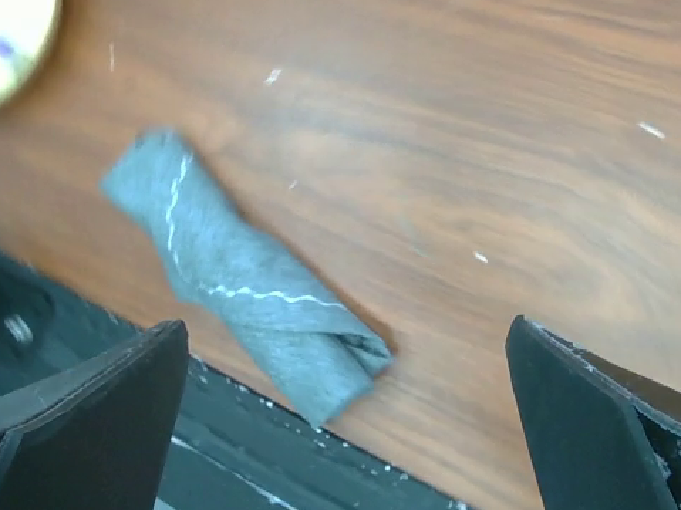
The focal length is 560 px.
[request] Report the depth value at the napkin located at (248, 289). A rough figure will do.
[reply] 396 mm
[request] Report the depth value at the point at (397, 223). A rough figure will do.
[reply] 408 mm
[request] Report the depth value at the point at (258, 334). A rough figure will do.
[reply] 397 mm
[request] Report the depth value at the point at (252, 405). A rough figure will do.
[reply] 426 mm
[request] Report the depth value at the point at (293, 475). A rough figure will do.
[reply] 411 mm
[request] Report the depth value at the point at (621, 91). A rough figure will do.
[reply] 374 mm
